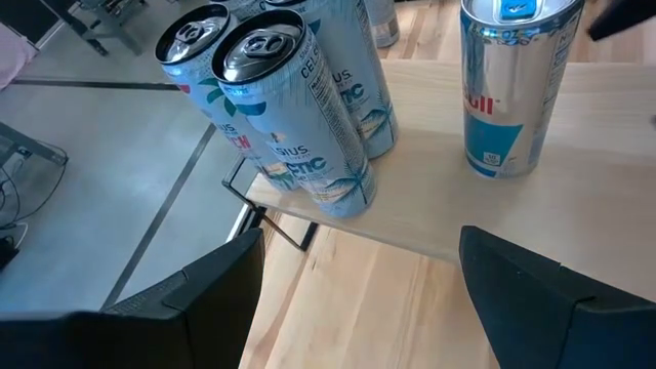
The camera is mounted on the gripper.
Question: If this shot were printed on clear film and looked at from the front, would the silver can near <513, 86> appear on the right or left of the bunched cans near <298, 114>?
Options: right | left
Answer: right

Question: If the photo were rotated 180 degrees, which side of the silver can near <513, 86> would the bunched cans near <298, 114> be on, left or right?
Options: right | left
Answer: right

